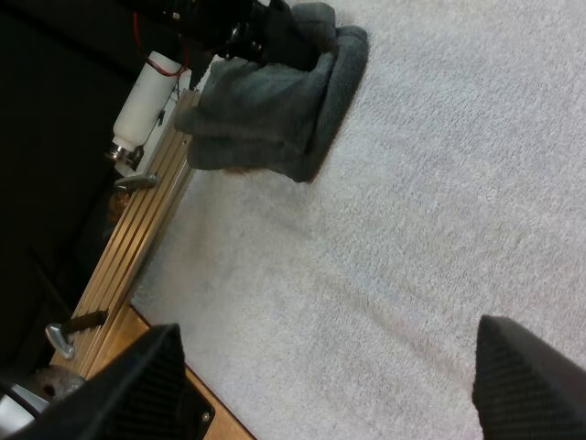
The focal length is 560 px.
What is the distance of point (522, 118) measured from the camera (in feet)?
1.330

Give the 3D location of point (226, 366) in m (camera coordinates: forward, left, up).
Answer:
(0.556, 0.073, -0.137)

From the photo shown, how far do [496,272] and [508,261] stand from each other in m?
0.011

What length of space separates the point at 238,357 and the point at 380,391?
167mm

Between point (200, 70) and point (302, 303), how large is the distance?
1.156 feet

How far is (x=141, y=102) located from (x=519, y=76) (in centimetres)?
47.8

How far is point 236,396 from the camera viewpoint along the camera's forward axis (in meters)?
0.539

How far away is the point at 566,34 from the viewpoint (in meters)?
0.397

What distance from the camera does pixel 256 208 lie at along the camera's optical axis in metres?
0.579

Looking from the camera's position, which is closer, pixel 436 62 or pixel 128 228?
pixel 436 62

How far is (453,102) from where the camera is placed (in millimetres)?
447

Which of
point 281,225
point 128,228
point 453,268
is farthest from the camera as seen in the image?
point 128,228

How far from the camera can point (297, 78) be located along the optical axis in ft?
1.674

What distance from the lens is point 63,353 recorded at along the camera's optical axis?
74.4 cm

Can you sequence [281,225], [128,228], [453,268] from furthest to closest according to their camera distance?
[128,228] → [281,225] → [453,268]

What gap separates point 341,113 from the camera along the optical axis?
515 millimetres

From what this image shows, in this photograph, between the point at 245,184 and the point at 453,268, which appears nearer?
the point at 453,268

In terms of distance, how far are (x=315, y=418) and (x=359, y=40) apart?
33.6cm

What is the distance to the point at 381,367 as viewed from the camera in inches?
17.31

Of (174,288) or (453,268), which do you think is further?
(174,288)

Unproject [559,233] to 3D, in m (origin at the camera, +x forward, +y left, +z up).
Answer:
(0.370, -0.171, -0.003)

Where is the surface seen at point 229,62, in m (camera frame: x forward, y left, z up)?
(0.592, 0.074, 0.175)

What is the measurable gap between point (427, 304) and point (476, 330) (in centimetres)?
4.3
